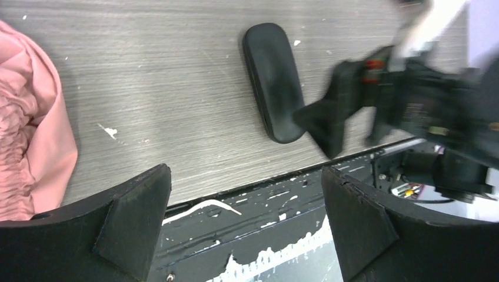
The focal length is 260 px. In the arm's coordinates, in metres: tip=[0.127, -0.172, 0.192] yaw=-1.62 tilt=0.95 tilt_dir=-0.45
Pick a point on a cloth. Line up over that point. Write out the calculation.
Cloth: pixel (39, 154)
Going straight down, the gripper lands at: (174, 153)
Gap right in the image ≈ -0.124 m
Gap up in the image ≈ 0.005 m
Image right, in the arm's axes = (cos(yaw), sin(yaw)) = (cos(-1.62), sin(-1.62)) = (-0.049, -0.999)
Image up, in the arm's axes = (-sin(yaw), cos(yaw)) = (0.999, -0.049)
Move = gap right × image right + gap up × image up = -0.124 × (-0.049, -0.999) + 0.005 × (0.999, -0.049) = (0.011, 0.124) m
Goal = tip + move = (0.127, -0.172) + (0.011, 0.124) = (0.138, -0.048) m
Distance to move = √(0.011² + 0.124²) = 0.124 m
Lined up to begin with (within 0.02 m)? 0.124 ≥ 0.02, so no
